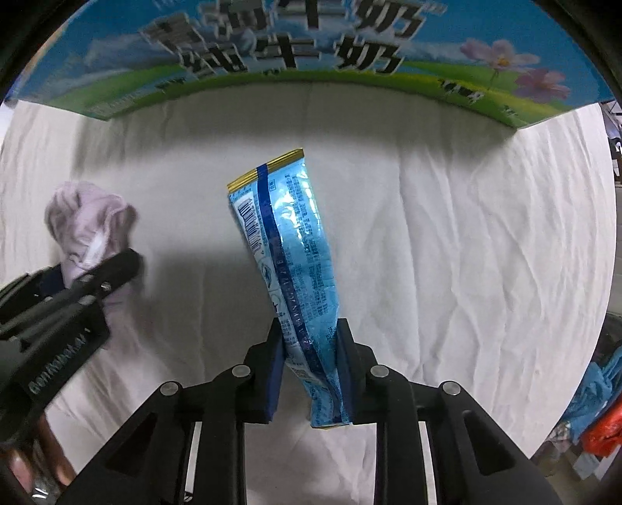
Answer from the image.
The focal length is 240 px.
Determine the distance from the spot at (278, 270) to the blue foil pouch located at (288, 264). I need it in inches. 0.2 inches
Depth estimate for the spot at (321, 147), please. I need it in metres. 0.122 metres
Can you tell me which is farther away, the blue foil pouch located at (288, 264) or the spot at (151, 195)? the spot at (151, 195)
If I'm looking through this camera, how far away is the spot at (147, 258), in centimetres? 12.7 centimetres
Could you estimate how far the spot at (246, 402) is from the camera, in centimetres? 6.2 centimetres
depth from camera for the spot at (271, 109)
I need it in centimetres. 12.2 centimetres
